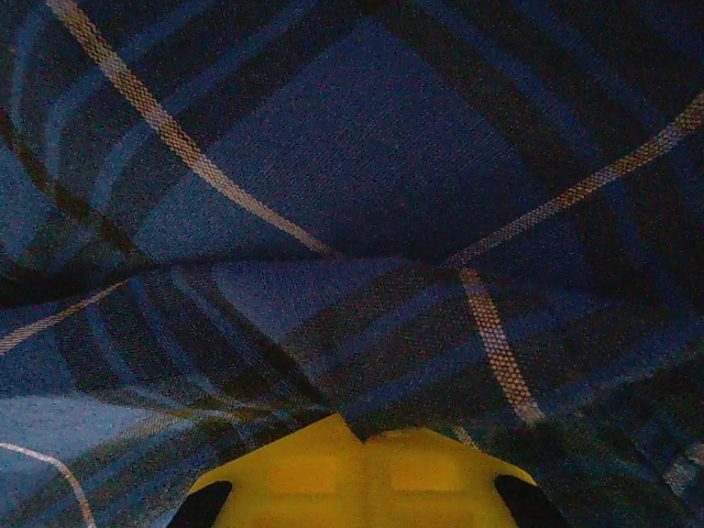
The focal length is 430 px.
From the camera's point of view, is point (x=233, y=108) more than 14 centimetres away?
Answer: no
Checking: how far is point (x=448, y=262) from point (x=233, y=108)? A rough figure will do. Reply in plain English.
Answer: From point (x=448, y=262) to point (x=233, y=108) it is 5 centimetres.
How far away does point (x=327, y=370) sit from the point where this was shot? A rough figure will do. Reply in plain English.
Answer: In camera coordinates, point (x=327, y=370) has a depth of 8 centimetres.
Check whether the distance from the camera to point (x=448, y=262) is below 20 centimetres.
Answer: yes
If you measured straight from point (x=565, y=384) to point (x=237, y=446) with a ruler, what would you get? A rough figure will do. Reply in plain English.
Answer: Point (x=565, y=384) and point (x=237, y=446) are 8 centimetres apart.
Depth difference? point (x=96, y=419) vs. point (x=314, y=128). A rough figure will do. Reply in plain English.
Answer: The depth of point (x=96, y=419) exceeds that of point (x=314, y=128) by 2 centimetres.
